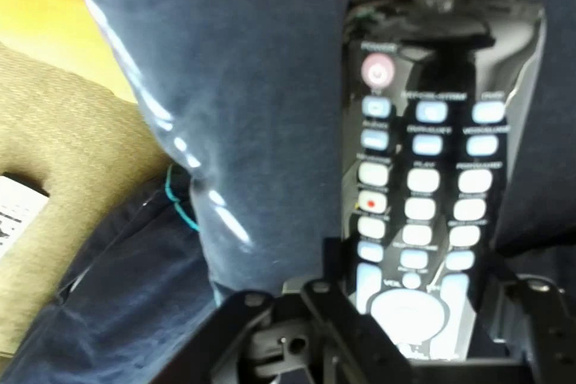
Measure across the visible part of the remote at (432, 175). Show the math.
True size ~ 4.7 cm
Opposite edges: (345, 173), (508, 177)
Size in the image = sqrt((508 - 345)**2 + (177 - 173)**2) = 163 px
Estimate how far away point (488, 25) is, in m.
0.104
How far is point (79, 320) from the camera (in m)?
0.523
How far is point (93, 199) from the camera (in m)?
0.557
